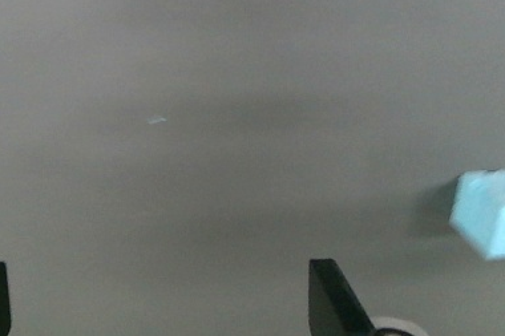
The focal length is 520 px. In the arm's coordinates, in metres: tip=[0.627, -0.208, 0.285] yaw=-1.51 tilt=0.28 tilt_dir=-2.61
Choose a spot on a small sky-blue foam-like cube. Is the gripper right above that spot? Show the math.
Small sky-blue foam-like cube: pixel (503, 213)
Spot straight below the gripper: (136, 61)
Error right in the picture ≈ 0.327 m
Error up in the picture ≈ -0.147 m
Picture right, in the arm's axes = (cos(yaw), sin(yaw)) = (cos(-1.51), sin(-1.51)) = (0.061, -0.998)
Picture up, in the arm's axes = (-sin(yaw), cos(yaw)) = (0.998, 0.061)
Move = error right · picture right + error up · picture up = 0.327 · (0.061, -0.998) + (-0.147) · (0.998, 0.061) = (-0.127, -0.335) m
Target = tip + move = (0.627, -0.208) + (-0.127, -0.335) = (0.500, -0.543) m
Distance to move = √((-0.127)² + (-0.335)²) = 0.358 m
Lined up (within 0.02 m)? 0.358 ≥ 0.02, so no
